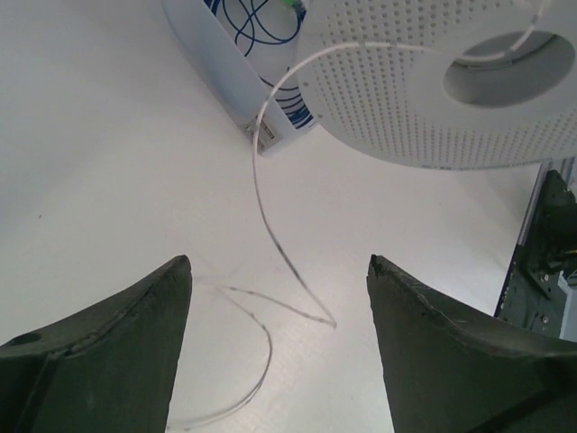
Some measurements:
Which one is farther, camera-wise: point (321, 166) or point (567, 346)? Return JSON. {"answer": "point (321, 166)"}
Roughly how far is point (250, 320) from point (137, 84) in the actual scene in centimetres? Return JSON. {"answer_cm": 19.7}
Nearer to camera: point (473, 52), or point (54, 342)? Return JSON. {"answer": "point (54, 342)"}
